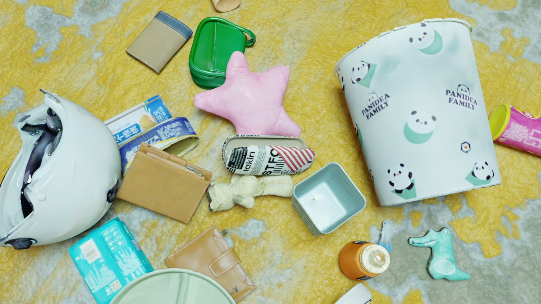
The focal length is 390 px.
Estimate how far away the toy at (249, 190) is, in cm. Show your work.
Opposite edges: (206, 195), (293, 187)
True size ≈ 15.3 cm
Apparent size = sqrt((293 - 206)^2 + (195 - 187)^2) = 87 px
Depth = focal length * true size / apparent size = 390 * 15.3 / 87 = 68.6 cm
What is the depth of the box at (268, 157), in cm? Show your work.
Opposite edges: (221, 154), (314, 156)
True size ≈ 16.4 cm
Apparent size = sqrt((314 - 221)^2 + (156 - 154)^2) = 93 px
Depth = focal length * true size / apparent size = 390 * 16.4 / 93 = 68.8 cm
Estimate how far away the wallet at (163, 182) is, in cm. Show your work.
Opposite edges: (128, 168), (201, 200)
True size ≈ 13.4 cm
Apparent size = sqrt((201 - 128)^2 + (200 - 168)^2) = 80 px
Depth = focal length * true size / apparent size = 390 * 13.4 / 80 = 65.3 cm
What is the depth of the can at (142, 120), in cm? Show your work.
Opposite edges: (112, 134), (165, 104)
True size ≈ 11.3 cm
Apparent size = sqrt((165 - 112)^2 + (134 - 104)^2) = 61 px
Depth = focal length * true size / apparent size = 390 * 11.3 / 61 = 72.2 cm
